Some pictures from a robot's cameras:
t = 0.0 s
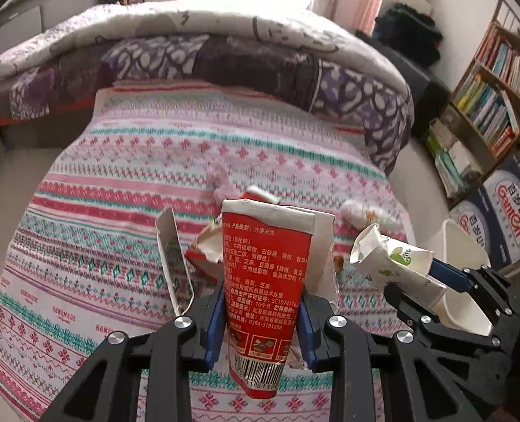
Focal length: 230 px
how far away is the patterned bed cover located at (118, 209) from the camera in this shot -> 24.5 centimetres.
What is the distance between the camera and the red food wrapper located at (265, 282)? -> 8.4 centimetres.
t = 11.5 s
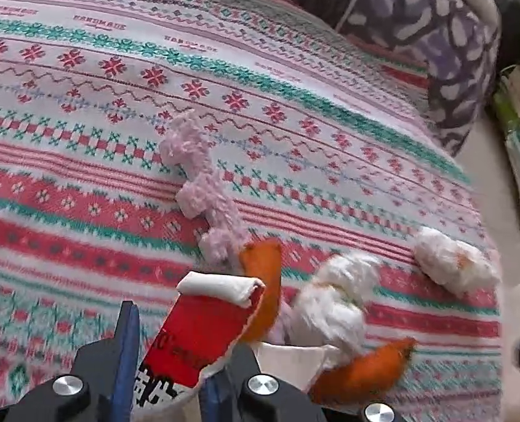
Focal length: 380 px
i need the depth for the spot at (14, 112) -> 18.7 centimetres.
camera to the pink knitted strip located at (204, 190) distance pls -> 20.5 centimetres.
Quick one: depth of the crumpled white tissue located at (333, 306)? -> 18.2 centimetres.
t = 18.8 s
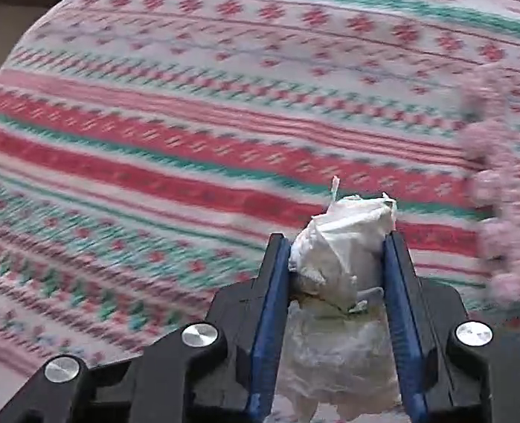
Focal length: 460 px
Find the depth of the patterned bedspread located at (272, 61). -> 26.1 centimetres.
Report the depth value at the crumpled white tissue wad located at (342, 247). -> 11.0 centimetres.
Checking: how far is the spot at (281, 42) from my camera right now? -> 26.3 centimetres.
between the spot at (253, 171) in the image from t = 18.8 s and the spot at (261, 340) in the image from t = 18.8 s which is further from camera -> The spot at (253, 171) in the image from t = 18.8 s.
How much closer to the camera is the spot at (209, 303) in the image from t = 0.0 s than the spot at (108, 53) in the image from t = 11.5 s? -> 13.5 centimetres.
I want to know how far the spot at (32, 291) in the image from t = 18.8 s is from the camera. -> 22.0 centimetres.
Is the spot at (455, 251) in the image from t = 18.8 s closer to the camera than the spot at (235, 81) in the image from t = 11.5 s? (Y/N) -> Y.
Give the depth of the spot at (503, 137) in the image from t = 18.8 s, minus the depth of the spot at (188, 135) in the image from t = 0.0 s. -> -10.2 centimetres.
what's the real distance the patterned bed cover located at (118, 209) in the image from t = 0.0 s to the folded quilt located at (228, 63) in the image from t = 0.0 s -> 36.5 centimetres.
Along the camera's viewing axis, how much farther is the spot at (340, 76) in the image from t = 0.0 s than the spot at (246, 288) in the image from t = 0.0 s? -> 33.0 centimetres.
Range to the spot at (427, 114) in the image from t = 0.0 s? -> 90.5 centimetres.
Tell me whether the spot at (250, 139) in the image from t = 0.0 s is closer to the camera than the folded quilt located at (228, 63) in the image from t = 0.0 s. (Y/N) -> Y.
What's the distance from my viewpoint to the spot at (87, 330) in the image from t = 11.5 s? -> 15.8 centimetres.
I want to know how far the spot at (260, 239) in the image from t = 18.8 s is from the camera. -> 22.1 centimetres.
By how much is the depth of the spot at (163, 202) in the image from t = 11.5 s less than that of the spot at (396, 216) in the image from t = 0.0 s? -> 12.0 centimetres.
